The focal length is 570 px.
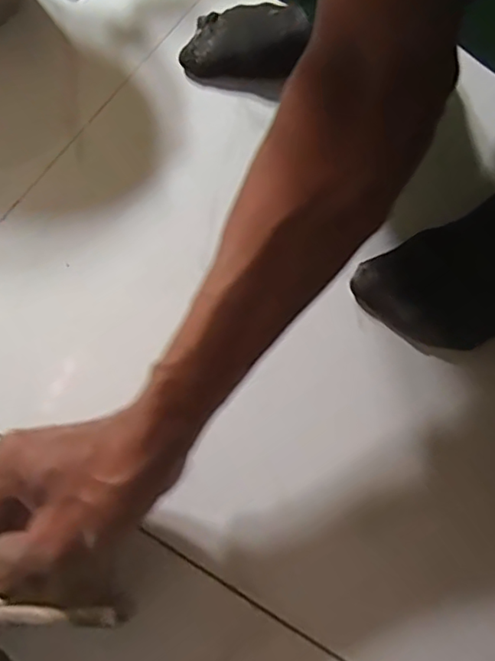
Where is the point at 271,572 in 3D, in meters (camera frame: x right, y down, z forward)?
(0.014, 0.153, 0.425)

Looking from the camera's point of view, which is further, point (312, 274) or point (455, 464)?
point (455, 464)

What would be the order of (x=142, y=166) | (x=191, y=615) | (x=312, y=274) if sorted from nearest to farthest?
1. (x=312, y=274)
2. (x=191, y=615)
3. (x=142, y=166)

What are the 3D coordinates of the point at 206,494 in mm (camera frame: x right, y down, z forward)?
(-30, 109, 437)

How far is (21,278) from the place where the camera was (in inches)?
19.03

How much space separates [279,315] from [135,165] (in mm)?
259

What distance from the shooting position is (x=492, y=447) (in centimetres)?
46.1

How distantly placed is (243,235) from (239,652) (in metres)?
0.263

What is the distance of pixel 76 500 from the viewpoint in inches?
12.83

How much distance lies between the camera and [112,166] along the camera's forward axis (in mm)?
518

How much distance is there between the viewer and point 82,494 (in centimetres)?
32.7

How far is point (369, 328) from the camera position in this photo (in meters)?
0.492

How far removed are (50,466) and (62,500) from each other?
0.066 feet

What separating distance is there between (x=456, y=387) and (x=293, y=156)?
25.3 centimetres

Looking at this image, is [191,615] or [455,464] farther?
[455,464]

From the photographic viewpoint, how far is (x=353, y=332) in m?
0.490

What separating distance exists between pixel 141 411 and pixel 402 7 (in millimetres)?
268

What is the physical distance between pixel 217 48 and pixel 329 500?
0.431 metres

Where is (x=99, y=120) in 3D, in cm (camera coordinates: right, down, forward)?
(-14.6, -20.9, 52.7)

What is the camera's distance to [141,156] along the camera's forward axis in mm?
526

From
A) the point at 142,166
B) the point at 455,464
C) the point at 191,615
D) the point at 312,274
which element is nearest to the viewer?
the point at 312,274

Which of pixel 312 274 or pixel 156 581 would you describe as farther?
pixel 156 581

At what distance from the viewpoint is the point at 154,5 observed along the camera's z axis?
0.592 metres
